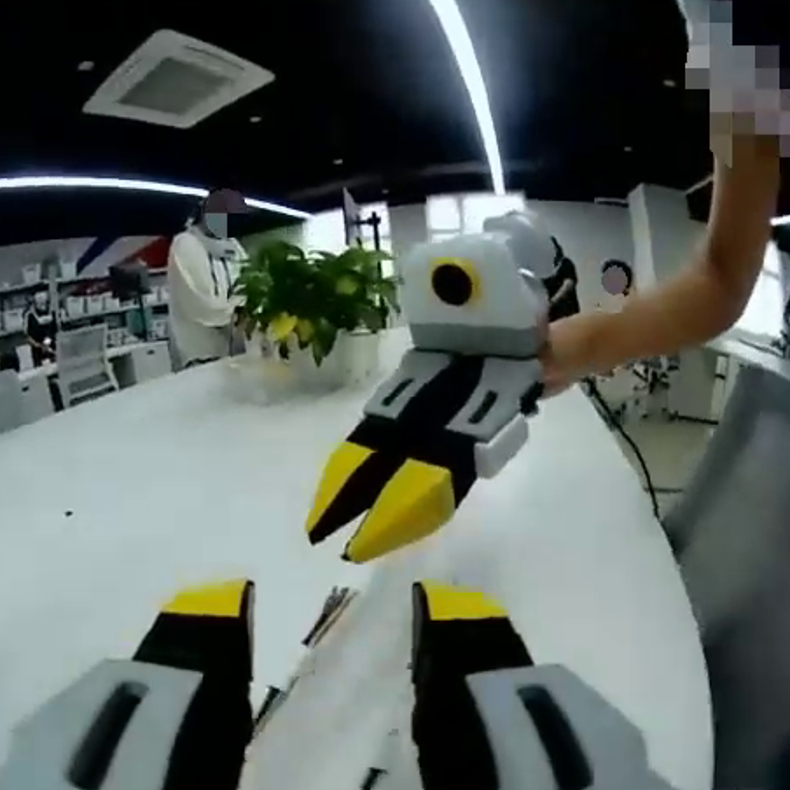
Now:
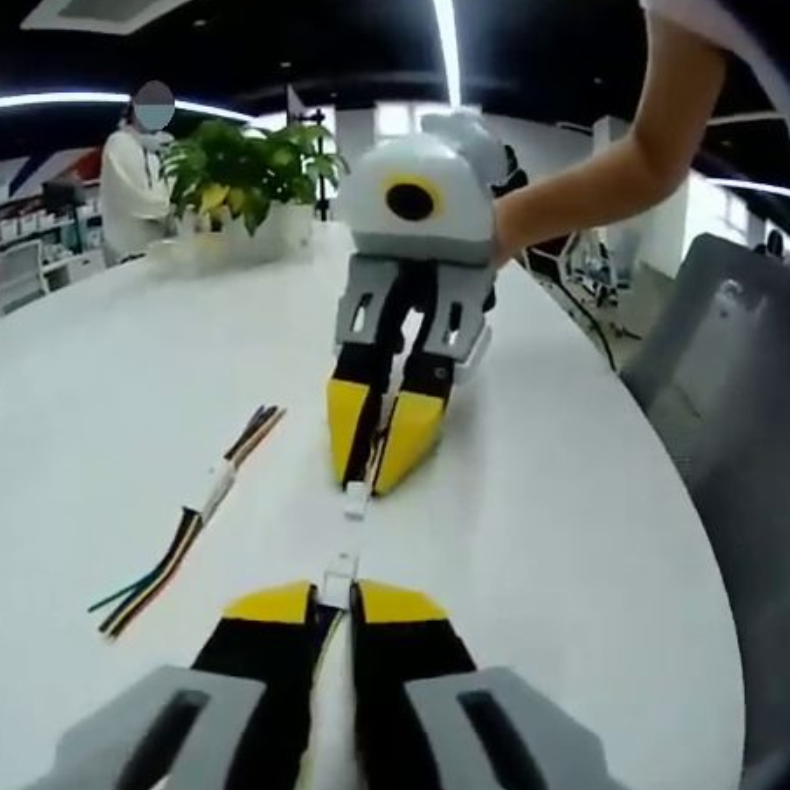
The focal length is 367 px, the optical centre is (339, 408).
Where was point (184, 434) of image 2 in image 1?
[270, 603]
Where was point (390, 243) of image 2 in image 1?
moved
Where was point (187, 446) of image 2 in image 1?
[274, 616]
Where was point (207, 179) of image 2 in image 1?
[274, 302]
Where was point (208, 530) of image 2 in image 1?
[298, 696]
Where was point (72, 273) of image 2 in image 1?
[137, 362]
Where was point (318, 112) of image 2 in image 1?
[374, 215]
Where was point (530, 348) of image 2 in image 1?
[583, 499]
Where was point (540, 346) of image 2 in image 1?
[592, 495]
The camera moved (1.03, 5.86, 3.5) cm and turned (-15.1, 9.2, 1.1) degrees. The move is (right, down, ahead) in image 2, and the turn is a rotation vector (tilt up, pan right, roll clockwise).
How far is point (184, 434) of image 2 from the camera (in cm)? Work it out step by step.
Same point in image 1: (270, 603)
Lens distortion: too large to triangulate
Estimated depth ≈ 20.8 cm
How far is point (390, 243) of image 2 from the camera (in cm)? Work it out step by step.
Same point in image 1: it moved, so can't triangulate
Estimated depth ≈ 18.4 cm
